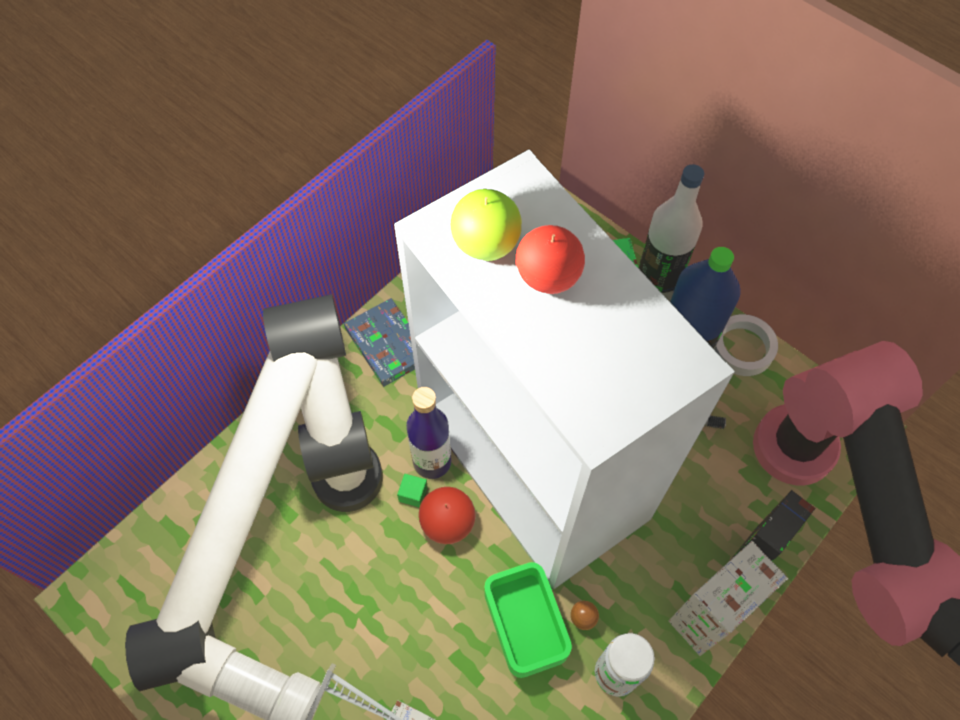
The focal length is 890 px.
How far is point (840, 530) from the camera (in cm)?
218.5
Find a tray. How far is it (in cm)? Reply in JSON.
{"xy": [527, 619], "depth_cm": 126.9}
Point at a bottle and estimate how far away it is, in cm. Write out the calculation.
Pixel: (428, 436)
Edge pixels: (407, 434), (448, 431)
Size in the image = √((448 - 407)² + (434 - 431)²) = 41 px
Real size ≈ 5.8 cm
Depth = focal length · real size / size in the image = 890 · 5.8 / 41 = 125.9 cm
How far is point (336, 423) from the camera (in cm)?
119.5
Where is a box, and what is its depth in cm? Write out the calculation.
Pixel: (727, 598)
Edge pixels: (710, 580), (745, 618)
Size in the image = √((745 - 710)² + (618 - 580)²) = 52 px
Real size ≈ 6.1 cm
Depth = focal length · real size / size in the image = 890 · 6.1 / 52 = 104.4 cm
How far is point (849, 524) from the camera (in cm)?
219.2
